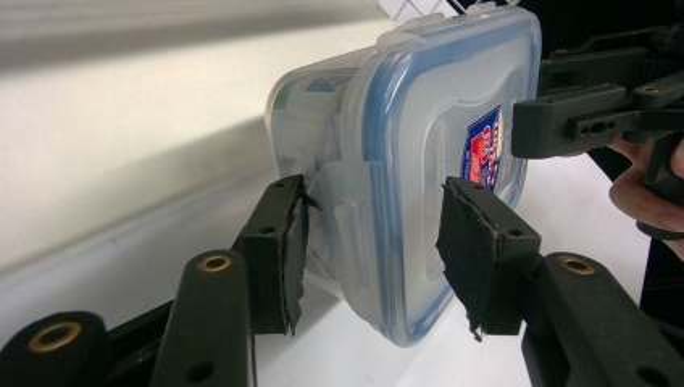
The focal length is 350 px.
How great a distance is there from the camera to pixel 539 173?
33.3 cm

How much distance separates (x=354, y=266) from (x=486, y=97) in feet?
0.260

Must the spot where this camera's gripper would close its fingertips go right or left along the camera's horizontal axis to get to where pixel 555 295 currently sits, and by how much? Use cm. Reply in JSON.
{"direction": "right", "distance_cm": 2.7}

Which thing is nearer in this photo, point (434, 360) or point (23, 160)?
point (23, 160)

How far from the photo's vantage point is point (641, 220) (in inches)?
7.86

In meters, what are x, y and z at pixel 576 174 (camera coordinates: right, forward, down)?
(0.249, 0.369, -0.020)

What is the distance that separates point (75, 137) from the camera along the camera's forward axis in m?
0.142

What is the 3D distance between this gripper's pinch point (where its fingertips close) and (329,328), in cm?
8.0

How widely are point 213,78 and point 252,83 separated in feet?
0.071

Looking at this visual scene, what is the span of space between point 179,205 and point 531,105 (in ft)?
0.497

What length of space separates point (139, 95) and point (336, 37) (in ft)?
0.496

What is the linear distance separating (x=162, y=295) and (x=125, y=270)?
1.8cm

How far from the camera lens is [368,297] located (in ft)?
0.327

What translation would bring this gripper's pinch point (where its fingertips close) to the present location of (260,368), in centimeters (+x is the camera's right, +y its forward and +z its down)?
(-4.4, 3.2, 6.5)

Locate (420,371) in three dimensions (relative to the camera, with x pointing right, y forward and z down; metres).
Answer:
(0.040, 0.178, 0.091)

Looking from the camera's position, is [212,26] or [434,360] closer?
[434,360]

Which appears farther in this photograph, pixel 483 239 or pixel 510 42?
pixel 510 42

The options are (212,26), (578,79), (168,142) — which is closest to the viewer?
(168,142)

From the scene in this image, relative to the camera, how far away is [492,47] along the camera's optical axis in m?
0.123

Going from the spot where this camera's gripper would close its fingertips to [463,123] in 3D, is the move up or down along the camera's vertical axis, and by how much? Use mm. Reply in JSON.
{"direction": "up", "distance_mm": 30}

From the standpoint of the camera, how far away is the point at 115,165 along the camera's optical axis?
0.144 meters

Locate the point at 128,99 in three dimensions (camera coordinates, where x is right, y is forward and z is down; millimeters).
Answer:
(-99, 161, -44)

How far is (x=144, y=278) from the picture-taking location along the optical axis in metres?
0.142

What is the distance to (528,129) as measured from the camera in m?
0.129

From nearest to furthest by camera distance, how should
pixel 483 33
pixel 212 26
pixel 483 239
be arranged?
1. pixel 483 239
2. pixel 483 33
3. pixel 212 26

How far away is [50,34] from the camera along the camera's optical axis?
0.158 meters
